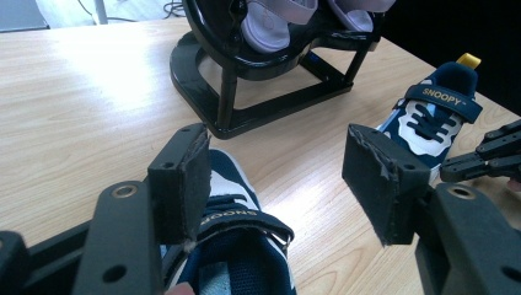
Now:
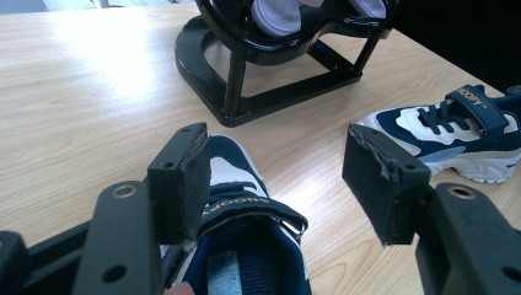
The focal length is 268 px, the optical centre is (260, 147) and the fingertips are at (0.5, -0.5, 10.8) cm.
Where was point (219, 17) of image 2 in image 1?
[210, 36]
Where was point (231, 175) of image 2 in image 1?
[223, 187]
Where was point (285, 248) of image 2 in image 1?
[272, 259]
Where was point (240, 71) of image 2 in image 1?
[231, 86]
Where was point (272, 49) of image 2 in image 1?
[262, 65]
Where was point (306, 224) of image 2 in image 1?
[292, 235]
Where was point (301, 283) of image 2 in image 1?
[288, 293]
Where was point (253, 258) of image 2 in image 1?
[243, 269]
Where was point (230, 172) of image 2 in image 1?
[222, 185]
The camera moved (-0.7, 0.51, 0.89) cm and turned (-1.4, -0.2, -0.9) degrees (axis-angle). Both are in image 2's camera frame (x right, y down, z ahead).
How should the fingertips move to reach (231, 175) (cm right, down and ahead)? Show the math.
Same point in image 1: (223, 187)
Lens distortion: small
Without the rotation = (223, 187) rotated by (1.4, 0.2, 0.9) degrees = (224, 180)
Shift in x = 224 − 231 = -7 px, too small to triangulate
Depth ≈ 20.4 cm
Right of the camera = (x − centre x) × depth ÷ focal length = (231 − 260) × 20.4 ÷ 268 = -2.2 cm
Down from the camera = (y − centre y) × depth ÷ focal length = (175 − 147) × 20.4 ÷ 268 = 2.1 cm
From the fingertips = (right, down, depth) − fingertips = (-2.2, 2.1, 20.4) − (0.5, -0.5, 10.8) = (-2.7, 2.6, 9.6) cm
Would closing now pinch that exact spot? no
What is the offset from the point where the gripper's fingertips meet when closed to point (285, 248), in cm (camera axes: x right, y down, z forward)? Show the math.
Same point in image 1: (272, 259)
Lens distortion: small
Without the rotation = (272, 259) rotated by (1.4, 0.2, 0.9) degrees = (271, 252)
Shift in x = 271 − 285 = -14 px
Pixels from centre = 271 − 260 = 11 px
Depth = (focal length × move right − pixels from centre × move ahead) ÷ shift = (268 × (-0.7) − 11 × 0.89) ÷ (-14) = (-187.6 − 9.79) ÷ (-14) = -197.39 ÷ (-14) = 14.1 cm
Right of the camera = (x − centre x) × depth ÷ focal length = (285 − 260) × 14.1 ÷ 268 = 1.3 cm
Down from the camera = (y − centre y) × depth ÷ focal length = (248 − 147) × 14.1 ÷ 268 = 5.3 cm
From the fingertips = (right, down, depth) − fingertips = (1.3, 5.3, 14.1) − (0.5, -0.5, 10.8) = (0.8, 5.8, 3.3) cm
Would closing now pinch that exact spot? no
